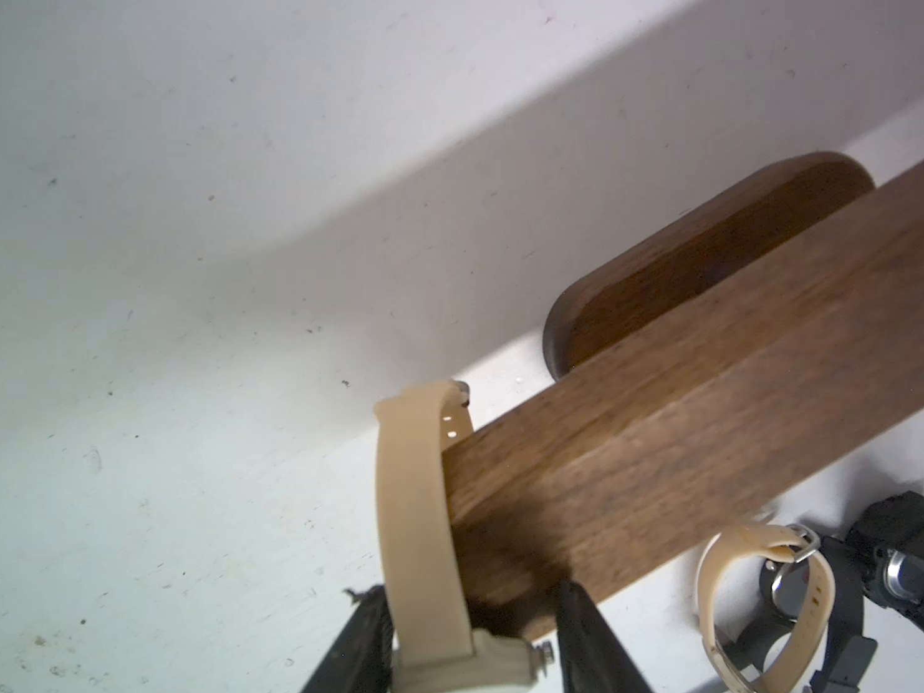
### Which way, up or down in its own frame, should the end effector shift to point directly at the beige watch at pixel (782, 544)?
down

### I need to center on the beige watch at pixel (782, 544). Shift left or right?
right

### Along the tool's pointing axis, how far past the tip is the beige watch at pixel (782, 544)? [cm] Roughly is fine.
7 cm

